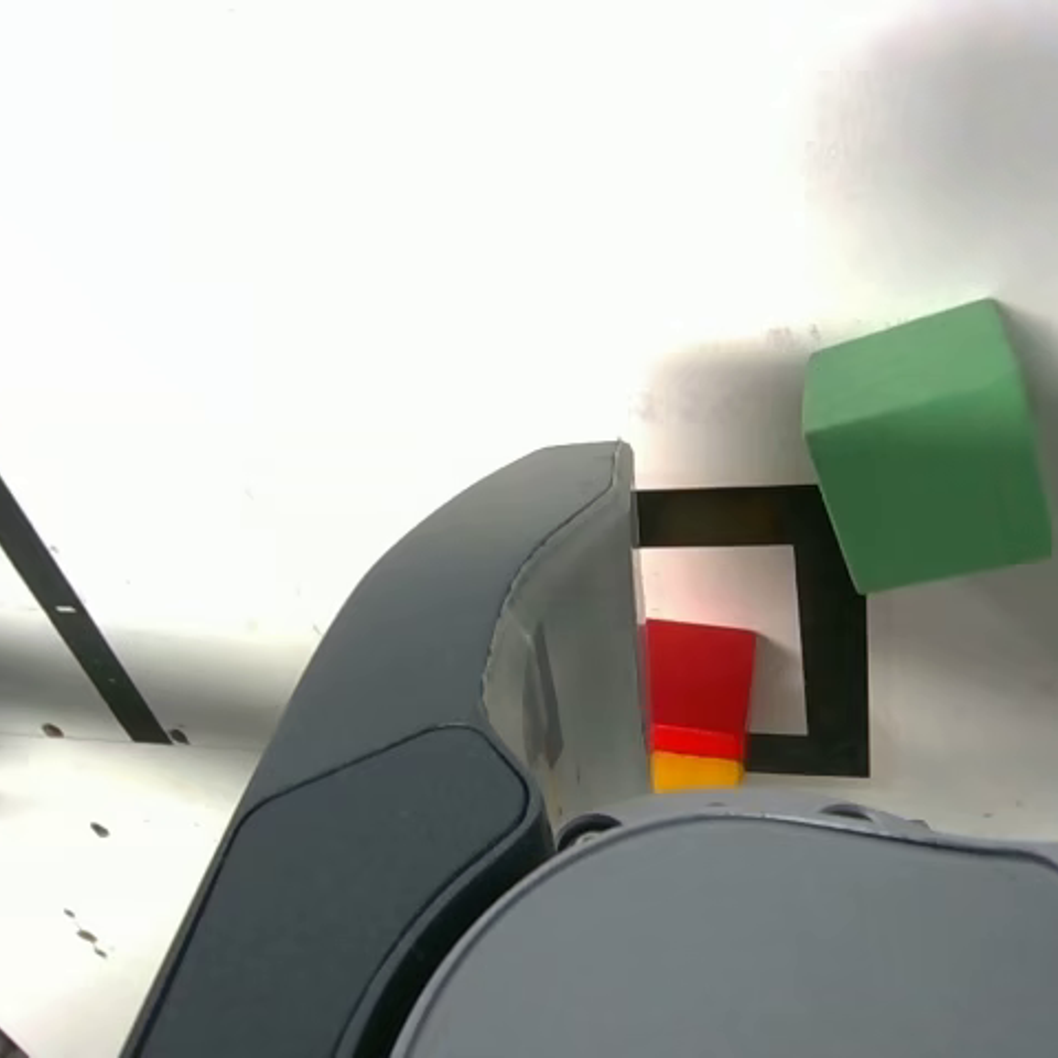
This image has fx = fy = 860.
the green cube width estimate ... 4 cm.
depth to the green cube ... 16 cm.
